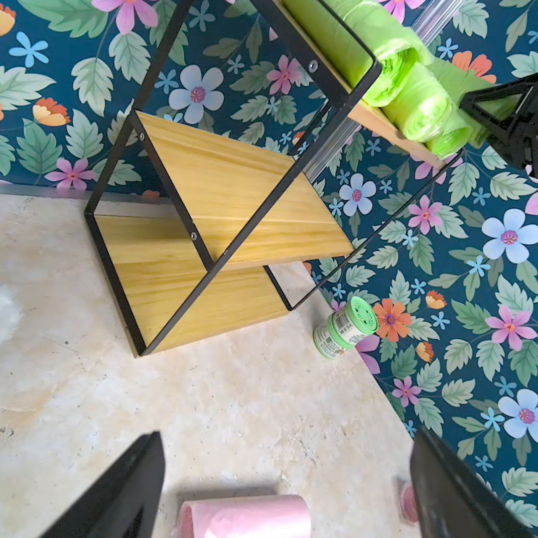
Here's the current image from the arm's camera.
Would pulling the lime green roll located at (418, 111) to the right bring it closer to the centre of the photo? No
Suppose the pink roll located at (238, 527) leans over sideways onto the lime green roll located at (418, 111). Which side of the pink roll located at (238, 527) should be propped, left or right, camera's view? Right
